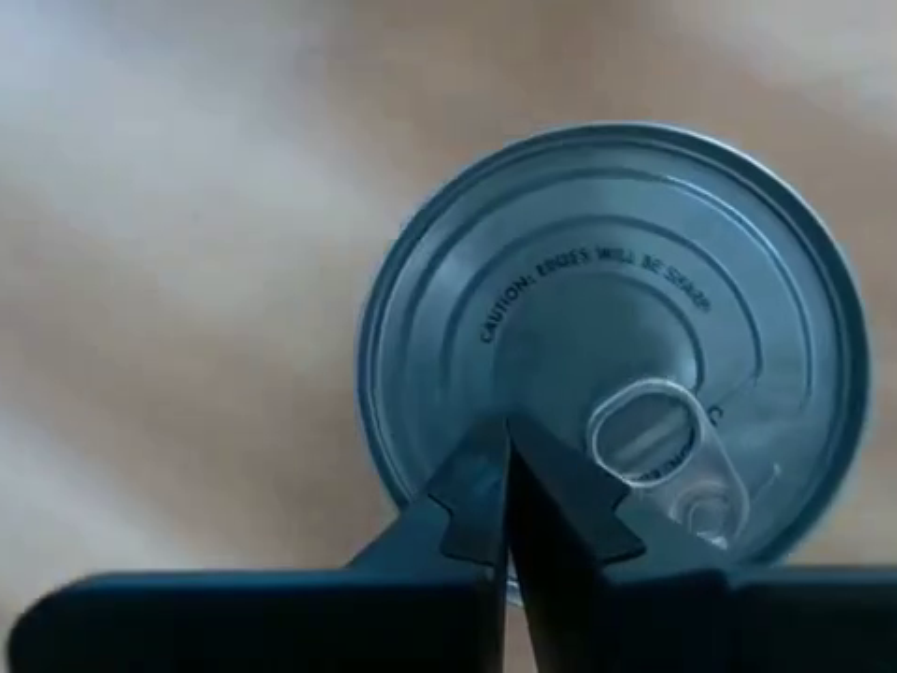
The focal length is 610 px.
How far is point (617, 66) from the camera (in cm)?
11.8
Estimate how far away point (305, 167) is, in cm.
12.5
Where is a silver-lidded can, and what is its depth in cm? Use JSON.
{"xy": [615, 292], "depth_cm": 11.9}
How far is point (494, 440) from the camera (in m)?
0.094
